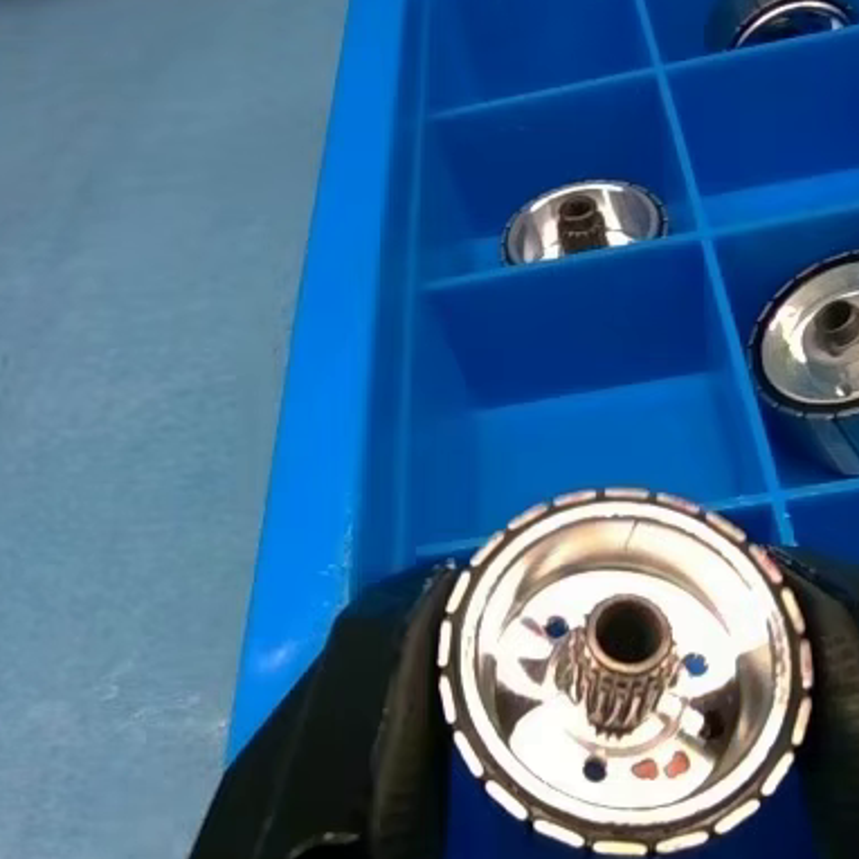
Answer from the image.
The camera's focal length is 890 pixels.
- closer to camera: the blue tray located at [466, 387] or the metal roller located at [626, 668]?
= metal roller
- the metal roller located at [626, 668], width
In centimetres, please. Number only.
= 3.7
